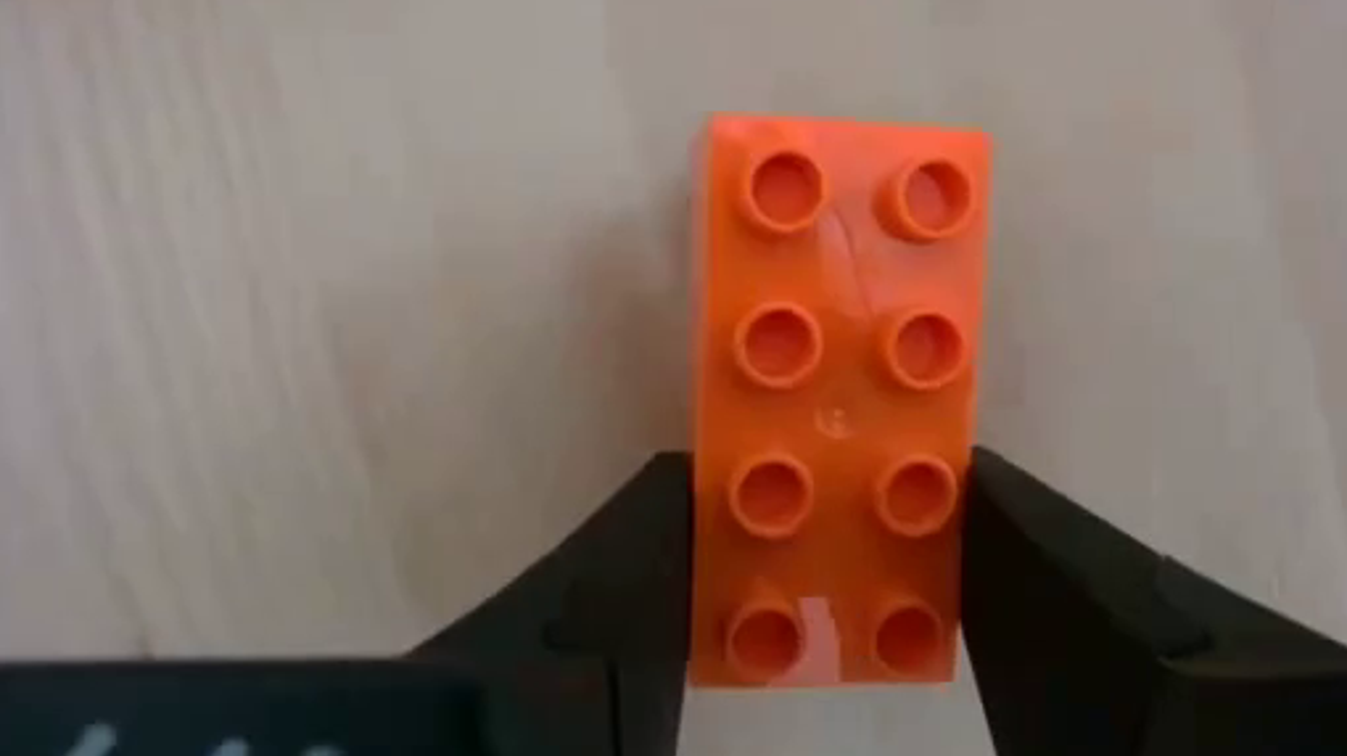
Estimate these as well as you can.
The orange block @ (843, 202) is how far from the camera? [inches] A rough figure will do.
The orange block @ (843, 202) sits about 4 inches away.
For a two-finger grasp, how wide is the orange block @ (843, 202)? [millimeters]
Best guess: 31 millimeters.
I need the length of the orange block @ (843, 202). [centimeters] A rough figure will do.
Roughly 6 centimeters.
